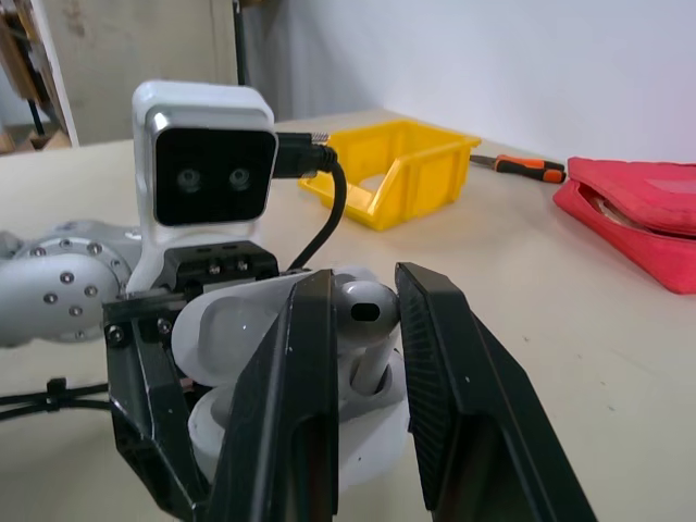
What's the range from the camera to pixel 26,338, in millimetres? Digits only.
199

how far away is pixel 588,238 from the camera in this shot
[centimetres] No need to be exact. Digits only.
45

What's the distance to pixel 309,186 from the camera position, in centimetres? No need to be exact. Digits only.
46

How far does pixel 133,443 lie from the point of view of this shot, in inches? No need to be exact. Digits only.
4

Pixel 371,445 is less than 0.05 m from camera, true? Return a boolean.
False

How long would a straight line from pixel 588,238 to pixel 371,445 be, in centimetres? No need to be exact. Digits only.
43

